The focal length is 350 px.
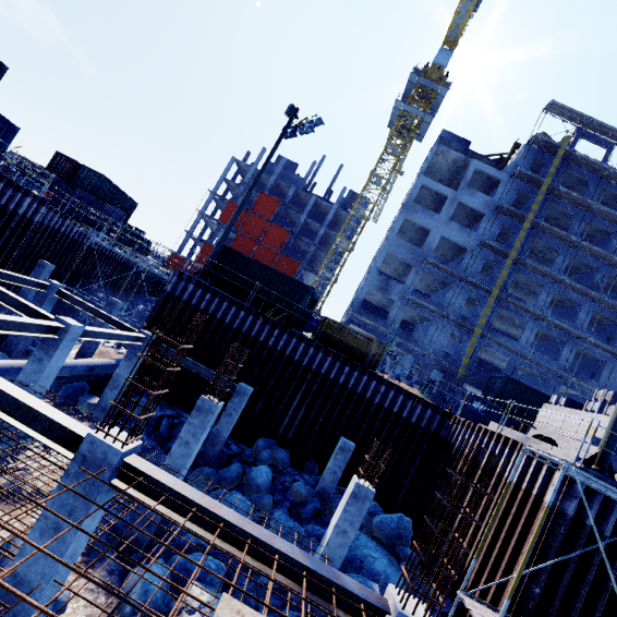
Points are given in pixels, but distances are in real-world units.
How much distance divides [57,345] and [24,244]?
1804 cm

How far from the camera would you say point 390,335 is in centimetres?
3147

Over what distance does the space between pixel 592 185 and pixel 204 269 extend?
1532 inches

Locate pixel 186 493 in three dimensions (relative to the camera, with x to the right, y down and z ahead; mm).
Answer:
(-1791, 2729, 5099)

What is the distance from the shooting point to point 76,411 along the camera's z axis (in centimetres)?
1521

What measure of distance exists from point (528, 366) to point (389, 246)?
56.5ft

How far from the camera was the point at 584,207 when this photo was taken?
3400 centimetres

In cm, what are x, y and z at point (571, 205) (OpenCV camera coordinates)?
(2613, -1018, 3467)

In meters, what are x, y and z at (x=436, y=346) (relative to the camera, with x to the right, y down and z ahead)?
(12.17, 3.61, 33.02)

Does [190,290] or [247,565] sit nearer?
[247,565]

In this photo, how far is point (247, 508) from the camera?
39.5 feet

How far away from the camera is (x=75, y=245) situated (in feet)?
89.6

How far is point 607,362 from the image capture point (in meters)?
32.4

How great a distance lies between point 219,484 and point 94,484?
32.2 ft

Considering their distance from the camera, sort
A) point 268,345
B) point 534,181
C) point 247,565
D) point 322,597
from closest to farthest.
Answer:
point 247,565
point 322,597
point 268,345
point 534,181

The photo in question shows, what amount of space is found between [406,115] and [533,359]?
36844 millimetres

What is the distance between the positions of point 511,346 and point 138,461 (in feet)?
109

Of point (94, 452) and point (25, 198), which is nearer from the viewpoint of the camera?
point (94, 452)

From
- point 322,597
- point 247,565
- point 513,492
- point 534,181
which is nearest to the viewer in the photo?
point 247,565

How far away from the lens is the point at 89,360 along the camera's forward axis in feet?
52.7

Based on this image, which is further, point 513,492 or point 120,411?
point 513,492

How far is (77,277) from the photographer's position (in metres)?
29.2

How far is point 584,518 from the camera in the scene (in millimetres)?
8834
